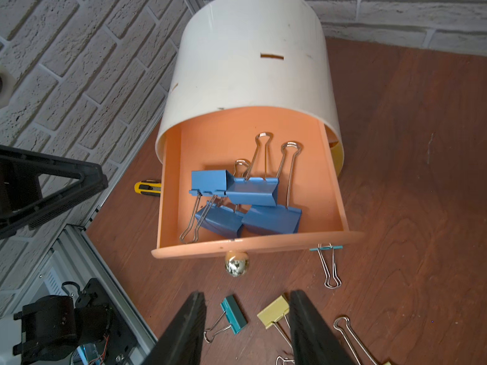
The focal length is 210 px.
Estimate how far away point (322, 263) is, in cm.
33.8
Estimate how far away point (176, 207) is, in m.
0.258
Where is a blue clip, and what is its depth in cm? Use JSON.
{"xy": [211, 182], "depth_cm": 23.1}
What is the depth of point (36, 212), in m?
0.171
